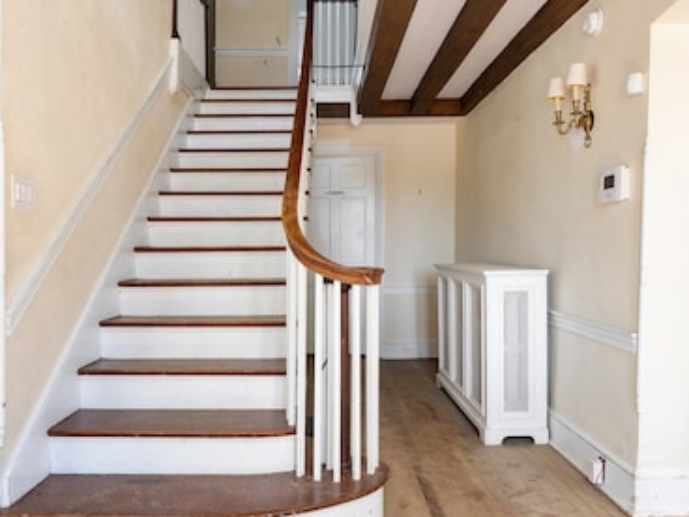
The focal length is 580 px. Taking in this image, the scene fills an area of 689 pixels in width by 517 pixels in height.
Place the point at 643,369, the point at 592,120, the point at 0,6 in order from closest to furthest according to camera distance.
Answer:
1. the point at 0,6
2. the point at 643,369
3. the point at 592,120

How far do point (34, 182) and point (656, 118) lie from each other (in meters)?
2.58

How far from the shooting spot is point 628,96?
8.93 feet

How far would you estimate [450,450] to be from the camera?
130 inches

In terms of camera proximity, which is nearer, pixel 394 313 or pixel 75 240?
pixel 75 240

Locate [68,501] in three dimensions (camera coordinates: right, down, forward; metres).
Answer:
(-1.02, 0.90, 2.09)

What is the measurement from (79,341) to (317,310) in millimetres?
1201

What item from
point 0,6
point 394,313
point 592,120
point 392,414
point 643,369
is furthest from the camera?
point 394,313

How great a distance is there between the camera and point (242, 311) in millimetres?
3179

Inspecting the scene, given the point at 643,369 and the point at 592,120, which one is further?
the point at 592,120

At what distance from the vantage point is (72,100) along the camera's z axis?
2.62 metres

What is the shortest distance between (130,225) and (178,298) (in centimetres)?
56

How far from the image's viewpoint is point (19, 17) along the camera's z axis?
7.10ft

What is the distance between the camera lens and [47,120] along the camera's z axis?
2.38 meters

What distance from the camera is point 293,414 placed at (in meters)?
2.41

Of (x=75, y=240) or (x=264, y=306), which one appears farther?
(x=264, y=306)

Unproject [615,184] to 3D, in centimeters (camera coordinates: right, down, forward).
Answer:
(126, -34, 276)

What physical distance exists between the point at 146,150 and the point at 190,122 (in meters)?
1.10

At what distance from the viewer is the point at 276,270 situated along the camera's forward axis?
340 cm

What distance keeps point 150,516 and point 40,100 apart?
5.43 ft

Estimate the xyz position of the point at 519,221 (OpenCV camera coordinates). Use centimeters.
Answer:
(124, -25, 417)

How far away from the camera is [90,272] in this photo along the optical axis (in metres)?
2.84

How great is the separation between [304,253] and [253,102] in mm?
3433
